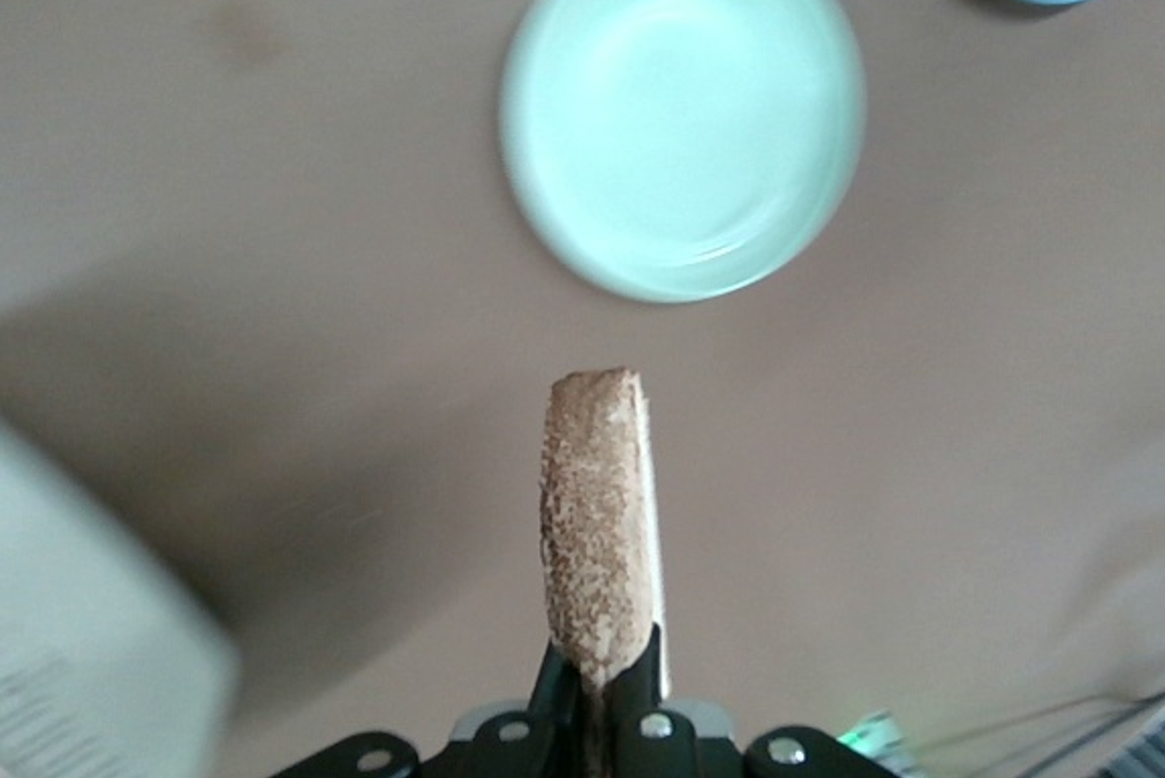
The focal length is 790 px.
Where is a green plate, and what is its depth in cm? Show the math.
Pixel: (682, 98)
Edges: (502, 111), (863, 111)
Size in pixels = 863 - 502 = 361 px
True size ~ 21.5 cm
Depth = focal length * true size / size in pixels = 790 * 21.5 / 361 = 47.0 cm
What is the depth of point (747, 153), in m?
0.472
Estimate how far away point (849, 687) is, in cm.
64.1
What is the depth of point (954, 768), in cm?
71.3
